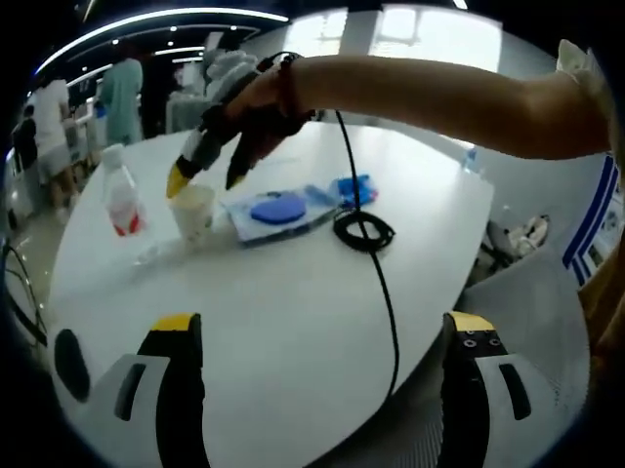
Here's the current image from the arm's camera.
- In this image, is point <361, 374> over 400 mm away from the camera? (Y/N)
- N
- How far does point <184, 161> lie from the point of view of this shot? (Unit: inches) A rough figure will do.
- about 7 in
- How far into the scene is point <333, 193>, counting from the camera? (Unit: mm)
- about 431 mm
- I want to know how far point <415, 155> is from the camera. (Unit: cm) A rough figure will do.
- about 112 cm
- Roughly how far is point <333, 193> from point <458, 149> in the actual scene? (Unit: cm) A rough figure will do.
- about 220 cm
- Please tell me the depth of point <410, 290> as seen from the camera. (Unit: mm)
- about 291 mm
